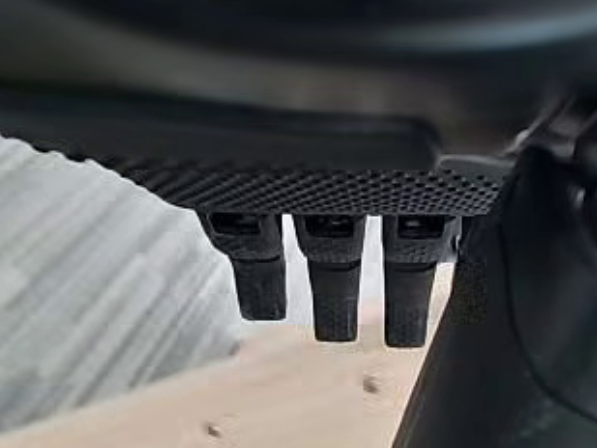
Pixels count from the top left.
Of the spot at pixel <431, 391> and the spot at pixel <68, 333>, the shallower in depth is the spot at pixel <431, 391>.
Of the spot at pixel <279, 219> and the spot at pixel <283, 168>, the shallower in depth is the spot at pixel <283, 168>.
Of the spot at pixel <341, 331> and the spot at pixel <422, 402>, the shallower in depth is the spot at pixel <422, 402>.
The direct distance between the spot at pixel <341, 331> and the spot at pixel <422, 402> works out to 13.1 centimetres.
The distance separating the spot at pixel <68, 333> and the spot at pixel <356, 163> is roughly 101.6 centimetres.
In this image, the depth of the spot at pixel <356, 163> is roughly 6.5 centimetres.
